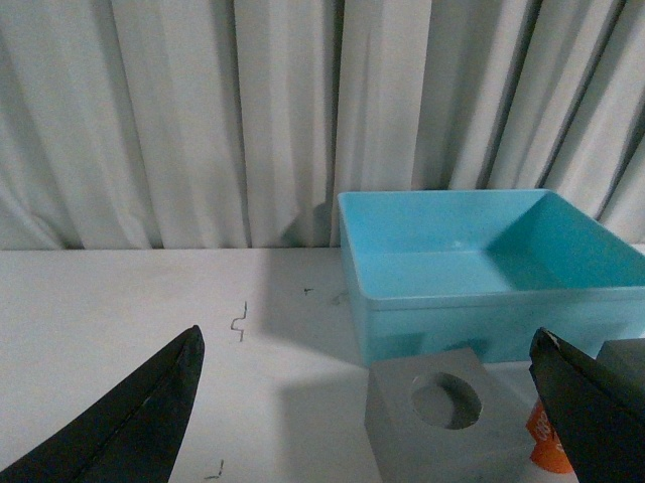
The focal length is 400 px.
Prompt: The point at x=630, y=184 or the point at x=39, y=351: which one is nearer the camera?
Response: It looks like the point at x=39, y=351 is nearer.

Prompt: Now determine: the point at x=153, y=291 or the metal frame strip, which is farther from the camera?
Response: No metal frame strip in view, so I can't say.

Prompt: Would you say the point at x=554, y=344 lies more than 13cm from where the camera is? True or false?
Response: false

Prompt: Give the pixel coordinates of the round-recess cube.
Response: x=442, y=423

